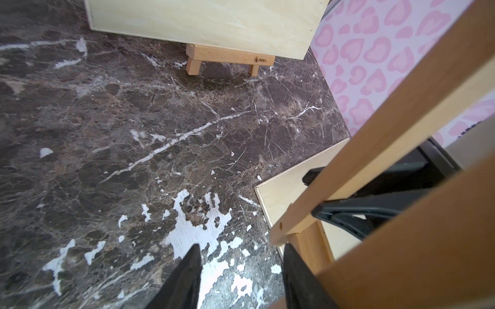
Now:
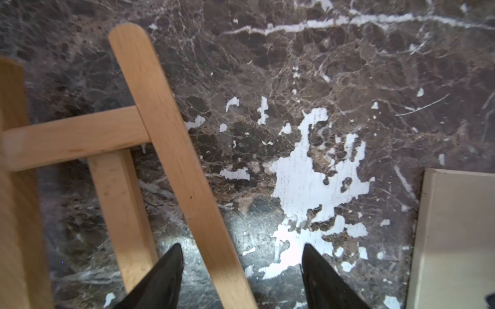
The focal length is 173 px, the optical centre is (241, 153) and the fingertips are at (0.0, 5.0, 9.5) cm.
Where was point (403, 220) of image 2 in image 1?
[257, 219]
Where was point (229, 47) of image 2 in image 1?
[107, 188]
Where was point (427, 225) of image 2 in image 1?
[267, 214]
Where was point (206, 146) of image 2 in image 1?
[112, 258]
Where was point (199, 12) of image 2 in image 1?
[76, 180]
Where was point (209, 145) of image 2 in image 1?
[115, 255]
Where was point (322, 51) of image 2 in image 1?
[169, 161]
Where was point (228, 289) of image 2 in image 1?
out of view
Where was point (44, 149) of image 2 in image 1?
out of view
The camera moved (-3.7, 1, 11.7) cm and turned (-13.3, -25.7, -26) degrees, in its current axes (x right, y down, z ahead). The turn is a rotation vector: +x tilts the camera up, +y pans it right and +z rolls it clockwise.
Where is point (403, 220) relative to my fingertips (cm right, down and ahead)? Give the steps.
Match in image 1: (257, 219)
Lens distortion: small
Corrected for the turn = (257, 219) rotated by (13.3, 25.7, 26) degrees = (313, 200)
Parallax in x = 313 − 403 = -90 px
Pixels from centre = 313 − 241 = 72 px
Depth = (focal length × move right − pixels from centre × move ahead) / parallax = (173 × (-3.7) − 72 × 11.7) / (-90) = (-640.1 − 842.4) / (-90) = -1482.5 / (-90) = 16.5 cm
Right of the camera ≈ 15.4 cm
Down from the camera ≈ 5.9 cm
Offset = (right, down, depth) − fingertips = (15.4, 5.9, 16.5) − (0.0, 5.0, 9.5) = (15.4, 0.9, 7.0) cm
Would closing now pinch that exact spot? no
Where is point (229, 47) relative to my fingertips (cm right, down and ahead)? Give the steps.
Match in image 1: (107, 188)
Lens distortion: small, but non-square pixels can throw off triangulation
Depth by eye ≈ 12.7 cm
Right of the camera ≈ -0.9 cm
Down from the camera ≈ -7.3 cm
Offset = (right, down, depth) − fingertips = (-0.9, -7.3, 12.7) − (0.0, 5.0, 9.5) = (-0.9, -12.3, 3.2) cm
Would closing now pinch that exact spot? no
